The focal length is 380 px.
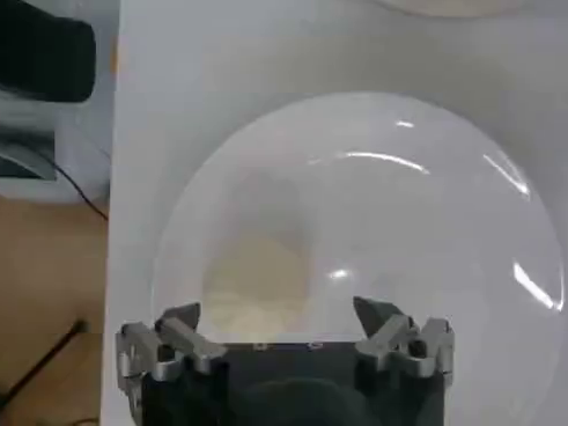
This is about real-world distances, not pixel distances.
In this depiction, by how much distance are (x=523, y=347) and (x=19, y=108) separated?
0.923m

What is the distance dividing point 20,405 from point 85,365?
22.7 cm

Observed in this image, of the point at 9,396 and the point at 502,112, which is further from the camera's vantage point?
the point at 9,396

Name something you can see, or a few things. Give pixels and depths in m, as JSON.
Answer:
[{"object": "bun", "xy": [256, 278], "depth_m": 0.301}]

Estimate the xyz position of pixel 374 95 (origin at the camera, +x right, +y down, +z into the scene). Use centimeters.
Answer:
(6.5, -8.6, 28.1)

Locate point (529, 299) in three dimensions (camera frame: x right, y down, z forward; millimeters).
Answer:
(192, 68, 305)

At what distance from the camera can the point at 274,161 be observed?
11.32 inches

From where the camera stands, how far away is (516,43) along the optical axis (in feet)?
1.040

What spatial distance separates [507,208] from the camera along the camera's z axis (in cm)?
29.9

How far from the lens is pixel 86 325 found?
1.027 metres

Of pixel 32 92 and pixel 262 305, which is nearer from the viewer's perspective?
pixel 262 305

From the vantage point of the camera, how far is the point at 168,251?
27.8cm

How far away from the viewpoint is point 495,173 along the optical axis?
0.965ft

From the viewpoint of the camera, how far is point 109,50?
2.538ft

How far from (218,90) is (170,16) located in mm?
72

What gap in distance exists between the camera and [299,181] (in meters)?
0.295

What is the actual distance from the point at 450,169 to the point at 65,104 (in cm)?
76.8

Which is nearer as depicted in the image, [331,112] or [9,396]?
[331,112]
